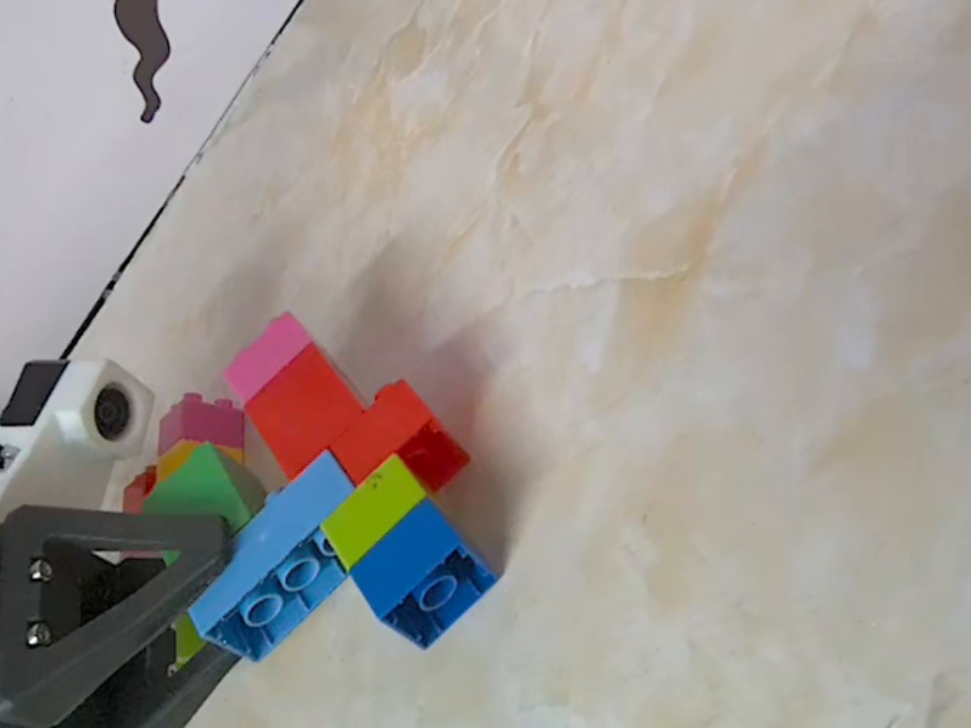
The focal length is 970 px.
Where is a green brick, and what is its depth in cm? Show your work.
Position in the image: (389, 491)
Edges: (333, 547), (413, 473)
Span in the image = √((413 - 333)² + (547 - 473)²) = 109 px
True span ≈ 3.2 cm
Distance = focal length · true span / span in the image = 970 · 3.2 / 109 = 28.5 cm
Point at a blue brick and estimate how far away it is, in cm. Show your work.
Position in the image: (285, 569)
Edges: (247, 526), (323, 601)
Span in the image = √((323 - 247)² + (601 - 526)²) = 107 px
True span ≈ 3.5 cm
Distance = focal length · true span / span in the image = 970 · 3.5 / 107 = 31.7 cm
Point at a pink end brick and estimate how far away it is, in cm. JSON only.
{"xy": [198, 420], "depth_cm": 46.9}
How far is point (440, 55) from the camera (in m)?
0.389
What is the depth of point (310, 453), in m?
0.317
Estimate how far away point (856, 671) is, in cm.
20.5
